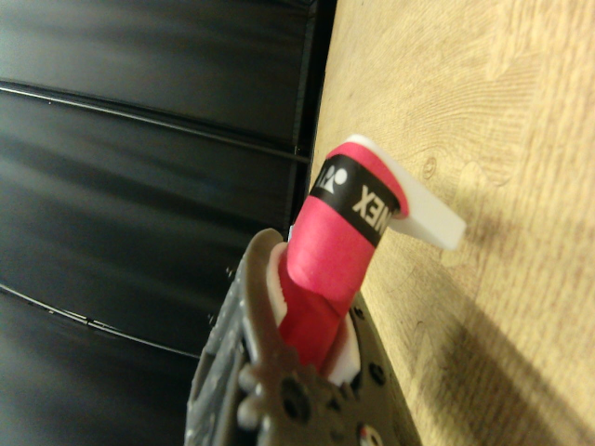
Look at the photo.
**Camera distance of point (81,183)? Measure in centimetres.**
61.6

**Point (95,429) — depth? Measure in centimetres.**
56.0

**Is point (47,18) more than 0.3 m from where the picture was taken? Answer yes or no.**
yes

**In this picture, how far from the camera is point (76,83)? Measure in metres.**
0.593

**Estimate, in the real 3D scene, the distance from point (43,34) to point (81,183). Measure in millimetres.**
337

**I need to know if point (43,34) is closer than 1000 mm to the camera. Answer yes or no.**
yes

